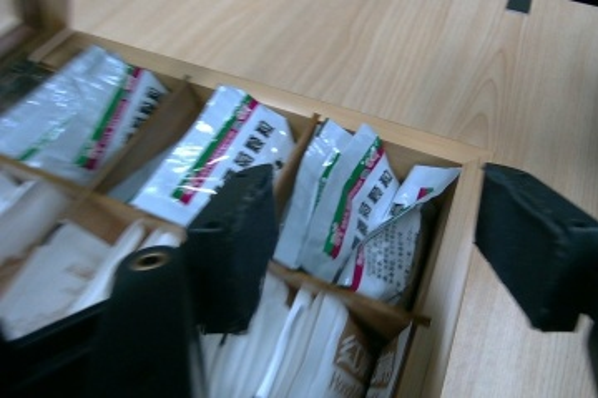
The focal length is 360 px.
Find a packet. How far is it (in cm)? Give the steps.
Location: (238, 138)
Opposite edges: (177, 223), (265, 106)
Size in pixels = sqrt((265 - 177)^2 + (223 - 106)^2) = 146 px
Actual size ≈ 6.5 cm
Distance = focal length * actual size / size in pixels = 360 * 6.5 / 146 = 16.0 cm
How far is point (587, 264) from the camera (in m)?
0.07
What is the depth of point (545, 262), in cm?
7.6
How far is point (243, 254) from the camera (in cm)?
7.7
